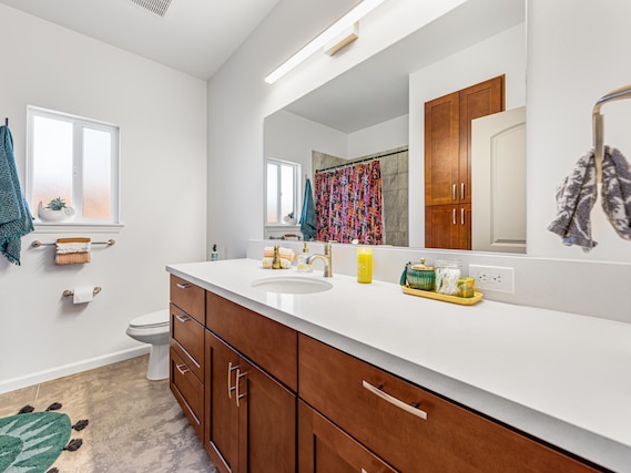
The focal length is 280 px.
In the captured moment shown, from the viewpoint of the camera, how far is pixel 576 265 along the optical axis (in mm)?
814

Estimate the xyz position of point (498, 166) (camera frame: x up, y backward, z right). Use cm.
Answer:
(24, -99, 63)

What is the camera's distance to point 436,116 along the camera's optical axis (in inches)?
44.1

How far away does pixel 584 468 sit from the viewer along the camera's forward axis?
1.17 ft

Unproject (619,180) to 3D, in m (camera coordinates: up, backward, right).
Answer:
(0.09, -0.46, 0.48)

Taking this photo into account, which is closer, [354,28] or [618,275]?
[618,275]

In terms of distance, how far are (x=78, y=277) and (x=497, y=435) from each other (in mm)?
2722

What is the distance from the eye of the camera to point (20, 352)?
73.7 inches

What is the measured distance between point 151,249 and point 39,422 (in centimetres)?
134

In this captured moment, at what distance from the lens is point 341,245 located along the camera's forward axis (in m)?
1.51

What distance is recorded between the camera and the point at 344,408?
25.1 inches

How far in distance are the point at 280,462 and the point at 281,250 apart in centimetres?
110

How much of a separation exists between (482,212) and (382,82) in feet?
2.42

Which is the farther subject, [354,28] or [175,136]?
[175,136]

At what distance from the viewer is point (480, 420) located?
44 cm

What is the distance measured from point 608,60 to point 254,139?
1.85m

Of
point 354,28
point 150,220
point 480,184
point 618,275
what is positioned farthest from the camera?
point 150,220

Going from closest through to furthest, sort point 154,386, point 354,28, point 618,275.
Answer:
point 618,275, point 354,28, point 154,386

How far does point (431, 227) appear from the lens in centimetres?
114

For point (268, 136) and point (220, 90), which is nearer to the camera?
point (268, 136)

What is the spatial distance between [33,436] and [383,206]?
2177 mm

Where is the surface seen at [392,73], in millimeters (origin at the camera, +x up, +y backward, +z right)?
(722, -1256, 334)

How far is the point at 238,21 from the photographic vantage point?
2.05 meters
